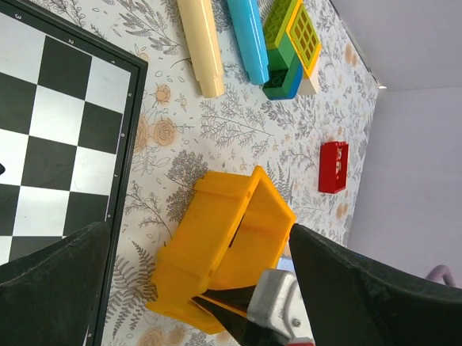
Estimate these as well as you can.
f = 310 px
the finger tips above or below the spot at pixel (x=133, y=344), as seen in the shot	above
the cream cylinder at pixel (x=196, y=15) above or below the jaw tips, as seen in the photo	above
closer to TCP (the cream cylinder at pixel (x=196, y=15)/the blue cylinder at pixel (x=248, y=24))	the cream cylinder
